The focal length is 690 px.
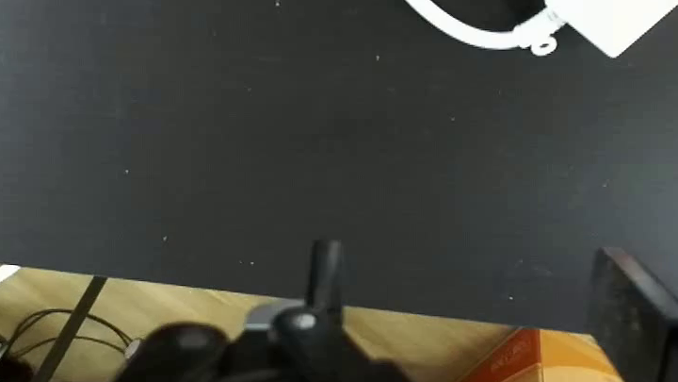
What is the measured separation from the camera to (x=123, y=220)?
53.3 centimetres

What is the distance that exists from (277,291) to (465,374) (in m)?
1.266

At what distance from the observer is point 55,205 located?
1.751ft

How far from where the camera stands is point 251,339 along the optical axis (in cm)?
12.6

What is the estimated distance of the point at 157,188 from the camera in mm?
506

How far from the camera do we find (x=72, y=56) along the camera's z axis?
0.445 metres

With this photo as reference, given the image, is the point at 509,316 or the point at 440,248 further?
the point at 509,316

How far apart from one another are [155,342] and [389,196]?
1.209 ft

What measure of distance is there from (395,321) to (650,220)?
120.8 cm

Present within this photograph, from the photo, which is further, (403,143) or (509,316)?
(509,316)

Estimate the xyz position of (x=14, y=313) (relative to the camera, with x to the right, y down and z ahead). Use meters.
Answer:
(-0.906, 0.343, 1.933)

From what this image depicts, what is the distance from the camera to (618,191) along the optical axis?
44.4cm

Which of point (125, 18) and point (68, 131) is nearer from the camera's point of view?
point (125, 18)

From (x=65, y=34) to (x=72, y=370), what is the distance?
1850 mm

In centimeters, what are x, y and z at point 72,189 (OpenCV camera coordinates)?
(-20.0, -0.1, 52.1)

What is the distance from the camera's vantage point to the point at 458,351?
165.7 cm

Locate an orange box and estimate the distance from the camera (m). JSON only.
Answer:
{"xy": [539, 375], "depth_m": 1.343}

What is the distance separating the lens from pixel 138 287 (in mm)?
1768
